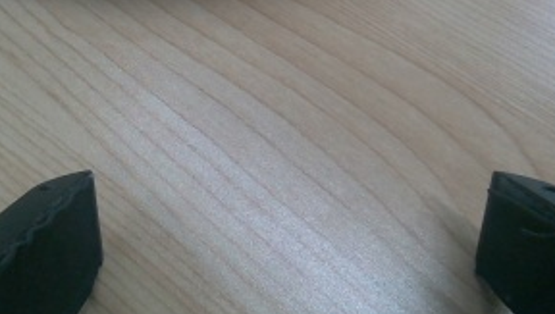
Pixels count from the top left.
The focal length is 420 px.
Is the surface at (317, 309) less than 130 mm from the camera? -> yes
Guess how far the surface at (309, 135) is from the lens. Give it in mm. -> about 115 mm
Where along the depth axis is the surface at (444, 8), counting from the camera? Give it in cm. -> about 14.1 cm
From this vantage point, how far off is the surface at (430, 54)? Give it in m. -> about 0.131 m
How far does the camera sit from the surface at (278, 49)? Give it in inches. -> about 5.1 in
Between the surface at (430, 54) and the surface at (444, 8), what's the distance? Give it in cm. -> about 2.2 cm
